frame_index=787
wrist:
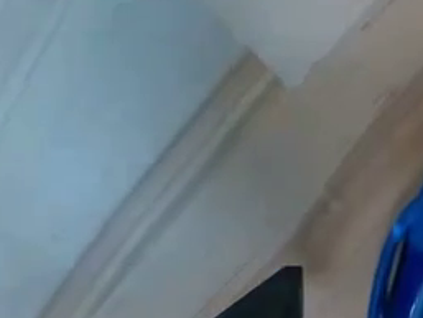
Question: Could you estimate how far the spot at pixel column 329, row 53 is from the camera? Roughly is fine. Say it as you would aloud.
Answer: nine centimetres

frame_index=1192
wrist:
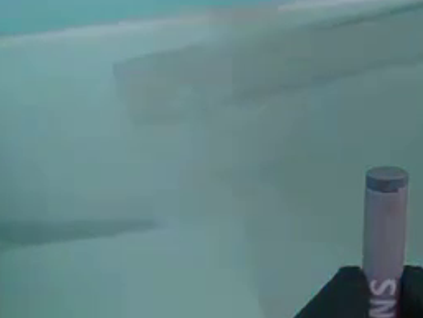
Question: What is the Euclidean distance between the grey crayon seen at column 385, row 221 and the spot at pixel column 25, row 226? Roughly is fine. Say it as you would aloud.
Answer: eleven centimetres

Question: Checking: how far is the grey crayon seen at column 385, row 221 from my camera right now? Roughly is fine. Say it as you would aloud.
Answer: nine centimetres

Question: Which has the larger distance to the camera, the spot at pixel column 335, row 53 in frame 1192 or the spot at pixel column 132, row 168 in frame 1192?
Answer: the spot at pixel column 132, row 168 in frame 1192

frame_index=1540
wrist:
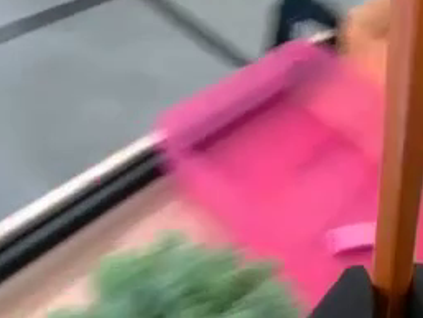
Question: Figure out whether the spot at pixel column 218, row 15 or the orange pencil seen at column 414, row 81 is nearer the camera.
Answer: the orange pencil seen at column 414, row 81

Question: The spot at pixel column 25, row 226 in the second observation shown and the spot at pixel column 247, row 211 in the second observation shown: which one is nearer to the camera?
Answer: the spot at pixel column 247, row 211 in the second observation shown

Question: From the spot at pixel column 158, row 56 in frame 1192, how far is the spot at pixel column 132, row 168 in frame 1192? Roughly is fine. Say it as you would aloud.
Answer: three centimetres

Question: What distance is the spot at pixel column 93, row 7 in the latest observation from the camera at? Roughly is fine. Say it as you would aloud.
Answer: two hundred fourteen centimetres

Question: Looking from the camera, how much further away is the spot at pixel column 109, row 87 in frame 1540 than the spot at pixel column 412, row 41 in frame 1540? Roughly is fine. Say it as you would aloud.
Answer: one hundred seventy-nine centimetres

